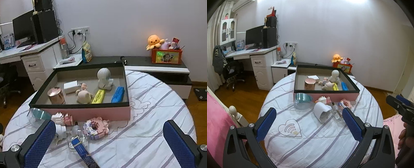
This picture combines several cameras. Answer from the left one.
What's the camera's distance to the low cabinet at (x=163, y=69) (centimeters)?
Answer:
115 centimeters
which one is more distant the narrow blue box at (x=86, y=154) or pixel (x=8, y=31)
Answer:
pixel (x=8, y=31)
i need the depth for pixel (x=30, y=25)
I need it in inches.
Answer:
55 inches
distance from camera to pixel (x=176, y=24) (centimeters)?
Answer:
117 centimeters
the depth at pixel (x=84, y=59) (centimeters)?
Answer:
147 centimeters
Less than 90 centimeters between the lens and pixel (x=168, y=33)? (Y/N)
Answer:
N
